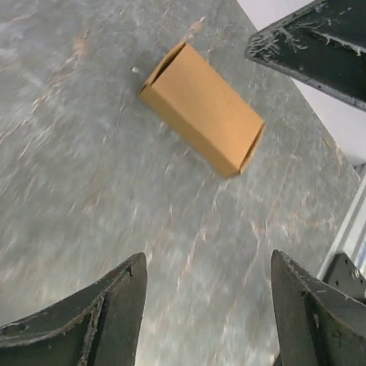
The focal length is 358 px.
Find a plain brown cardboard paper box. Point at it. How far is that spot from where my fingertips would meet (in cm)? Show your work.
Where the fingertips would meet: pixel (207, 263), depth ~ 14.9 cm
Plain brown cardboard paper box: pixel (202, 108), depth ~ 37.5 cm
Forward = object depth - fingertip depth = 37.5 - 14.9 = 22.6 cm
Right of the fingertips ~ -0.9 cm
Down from the fingertips ~ -13.3 cm
Distance = sqrt(forward**2 + right**2 + down**2) = sqrt(22.6**2 + (-0.9)**2 + (-13.3)**2) = 26.2 cm
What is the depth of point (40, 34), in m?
0.317
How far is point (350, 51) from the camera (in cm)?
17.9
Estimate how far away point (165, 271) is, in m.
0.334
